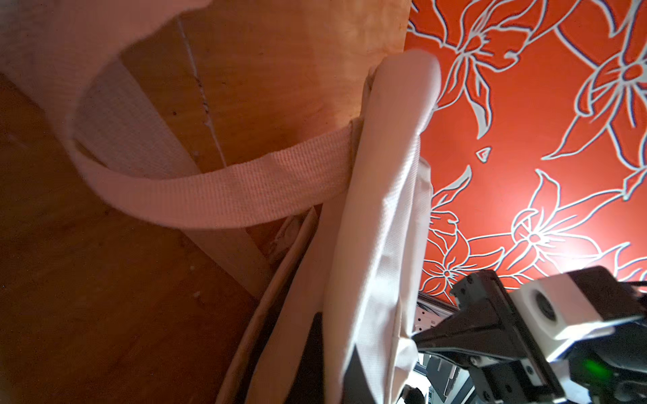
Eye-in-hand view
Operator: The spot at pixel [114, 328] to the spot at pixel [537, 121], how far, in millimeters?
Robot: 787
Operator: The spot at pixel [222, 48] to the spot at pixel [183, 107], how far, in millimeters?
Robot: 35
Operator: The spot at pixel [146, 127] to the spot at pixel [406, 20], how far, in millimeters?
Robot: 544
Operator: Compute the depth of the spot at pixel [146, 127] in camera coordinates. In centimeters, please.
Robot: 8.9
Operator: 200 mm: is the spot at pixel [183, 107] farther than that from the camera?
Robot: nope
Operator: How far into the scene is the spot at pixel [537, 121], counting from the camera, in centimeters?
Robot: 55.1
